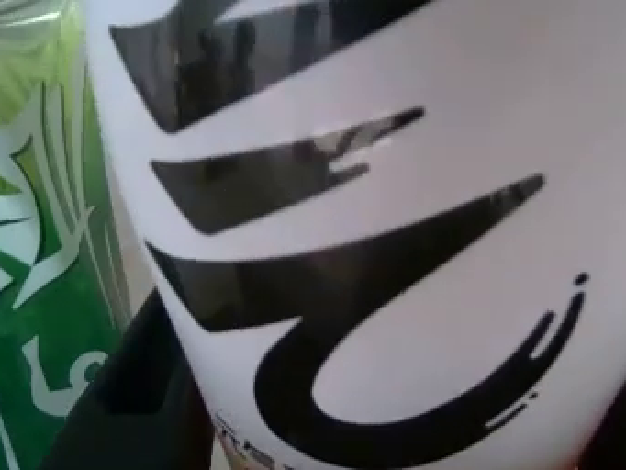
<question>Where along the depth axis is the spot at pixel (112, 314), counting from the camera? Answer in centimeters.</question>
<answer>~12.2 cm.</answer>
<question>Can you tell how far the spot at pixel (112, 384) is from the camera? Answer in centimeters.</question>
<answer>~8.4 cm.</answer>
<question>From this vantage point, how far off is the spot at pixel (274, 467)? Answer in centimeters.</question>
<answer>~7.6 cm.</answer>
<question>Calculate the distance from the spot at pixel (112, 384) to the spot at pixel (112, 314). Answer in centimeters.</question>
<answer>~4.0 cm.</answer>
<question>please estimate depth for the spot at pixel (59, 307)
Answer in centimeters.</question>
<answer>~11.0 cm.</answer>
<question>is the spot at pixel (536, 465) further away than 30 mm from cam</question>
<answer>Yes.</answer>
